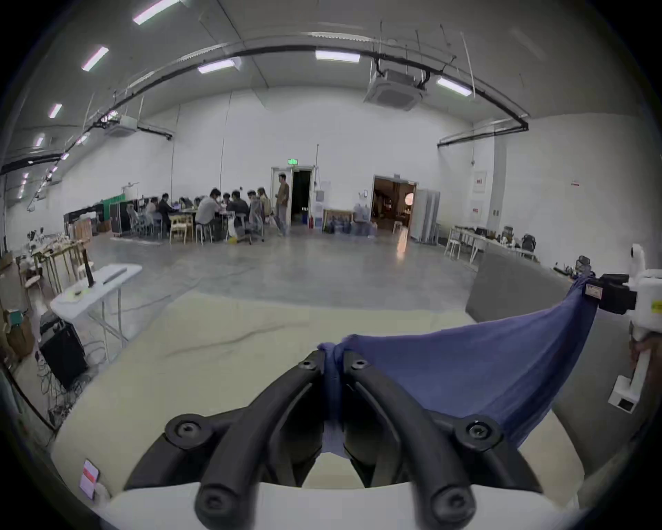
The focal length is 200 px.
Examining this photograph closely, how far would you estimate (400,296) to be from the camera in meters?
2.52

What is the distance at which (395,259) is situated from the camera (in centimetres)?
410.7

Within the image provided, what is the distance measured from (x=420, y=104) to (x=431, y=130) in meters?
1.12

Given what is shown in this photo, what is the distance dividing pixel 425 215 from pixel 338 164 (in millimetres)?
3347

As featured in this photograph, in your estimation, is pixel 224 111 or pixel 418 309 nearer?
pixel 418 309

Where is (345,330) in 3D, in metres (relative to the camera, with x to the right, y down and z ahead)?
(0.073, 0.324, 0.947)

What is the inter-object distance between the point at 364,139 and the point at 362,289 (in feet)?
18.45

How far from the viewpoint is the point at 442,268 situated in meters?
3.79

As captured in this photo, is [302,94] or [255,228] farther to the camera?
[302,94]

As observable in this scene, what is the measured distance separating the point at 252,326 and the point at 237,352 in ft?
0.61

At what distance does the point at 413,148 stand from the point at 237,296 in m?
7.14

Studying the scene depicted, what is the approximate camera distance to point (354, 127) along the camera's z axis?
5599 millimetres

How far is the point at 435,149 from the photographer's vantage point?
5821 millimetres

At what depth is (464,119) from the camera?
512.1 centimetres

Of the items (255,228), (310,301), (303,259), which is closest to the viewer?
(310,301)

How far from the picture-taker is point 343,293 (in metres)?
2.48

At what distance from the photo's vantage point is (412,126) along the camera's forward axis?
553.2 centimetres

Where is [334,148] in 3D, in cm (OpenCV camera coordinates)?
(9.6, -392.1, 585.2)

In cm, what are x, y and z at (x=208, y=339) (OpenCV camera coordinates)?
(-56.4, 33.9, 74.4)

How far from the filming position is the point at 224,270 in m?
2.75

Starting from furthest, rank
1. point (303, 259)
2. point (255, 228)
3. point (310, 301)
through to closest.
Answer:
1. point (255, 228)
2. point (303, 259)
3. point (310, 301)

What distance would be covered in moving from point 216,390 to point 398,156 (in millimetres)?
7458

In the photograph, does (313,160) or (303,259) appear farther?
(313,160)
